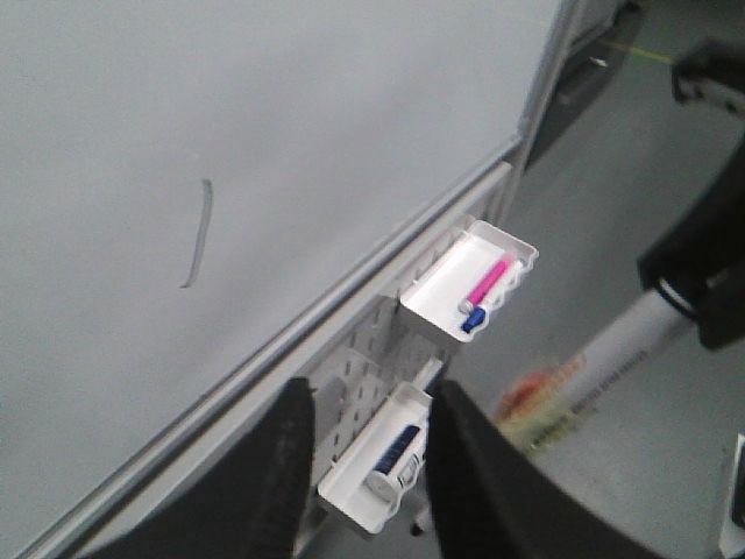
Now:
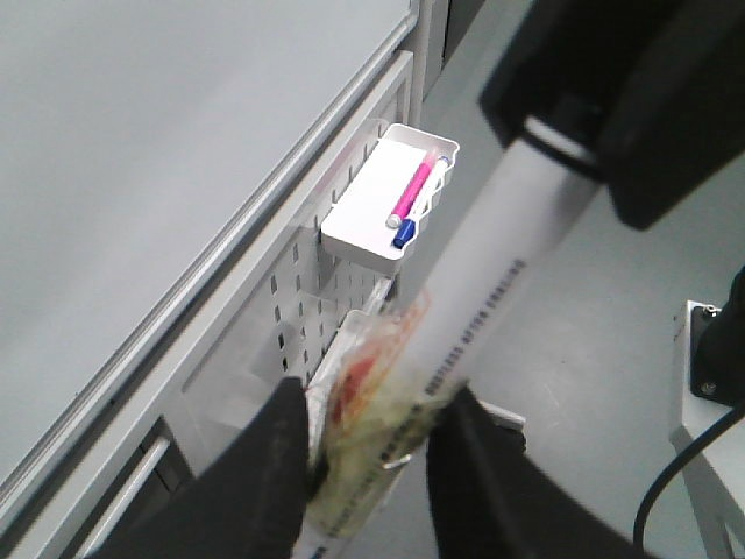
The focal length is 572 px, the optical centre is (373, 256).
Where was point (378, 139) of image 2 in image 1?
[463, 231]
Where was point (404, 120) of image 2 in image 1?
[490, 219]
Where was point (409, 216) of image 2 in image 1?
[481, 304]
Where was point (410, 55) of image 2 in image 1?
[509, 167]
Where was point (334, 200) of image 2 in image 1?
[416, 278]
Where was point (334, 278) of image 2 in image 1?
[398, 348]
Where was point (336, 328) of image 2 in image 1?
[387, 396]
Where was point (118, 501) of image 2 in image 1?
hidden
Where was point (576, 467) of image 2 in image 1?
out of view
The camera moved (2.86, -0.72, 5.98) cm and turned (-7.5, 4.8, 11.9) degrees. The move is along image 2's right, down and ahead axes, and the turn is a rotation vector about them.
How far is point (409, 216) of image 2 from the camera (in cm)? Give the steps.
Match in image 1: (481, 304)
Lens distortion: small
Without the rotation = (481, 304) rotated by (7.5, -4.8, -11.9) degrees = (432, 211)
Parallax in x = 432 - 409 = 23 px
Pixels from centre = 432 - 373 = 59 px
Depth = (focal length * move right - pixels from centre * move ahead) / parallax = (572 * 2.86 - 59 * 5.98) / 23 = (1635.92 - 352.82) / 23 = 1283.1 / 23 = 55.8 cm
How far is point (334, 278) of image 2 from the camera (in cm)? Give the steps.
Match in image 1: (398, 348)
Lens distortion: small
Without the rotation = (398, 348) rotated by (7.5, -4.8, -11.9) degrees = (361, 271)
Parallax in x = 361 - 334 = 27 px
Pixels from centre = 361 - 373 = -12 px
Depth = (focal length * move right - pixels from centre * move ahead) / parallax = (572 * 2.86 - (-12) * 5.98) / 27 = (1635.92 - (-71.76)) / 27 = 1707.68 / 27 = 63.2 cm
